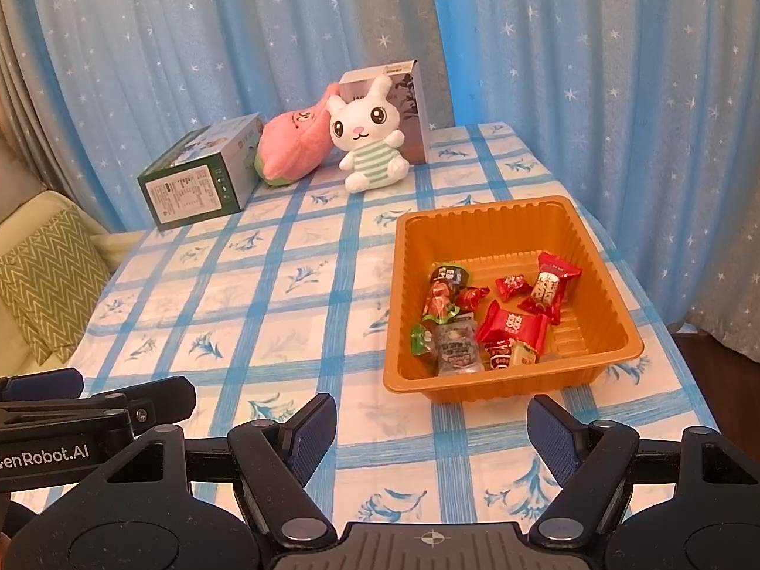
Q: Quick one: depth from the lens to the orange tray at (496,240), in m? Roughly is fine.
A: Looks like 0.55m.
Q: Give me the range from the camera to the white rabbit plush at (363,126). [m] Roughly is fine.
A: The depth is 0.69m.
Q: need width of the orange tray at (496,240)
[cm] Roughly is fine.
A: About 22cm, judging by the image.
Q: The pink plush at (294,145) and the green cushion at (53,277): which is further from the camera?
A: The green cushion is the more distant one.
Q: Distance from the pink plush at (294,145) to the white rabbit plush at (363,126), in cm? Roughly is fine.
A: ~17cm
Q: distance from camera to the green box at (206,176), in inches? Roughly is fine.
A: Depth: 29in.
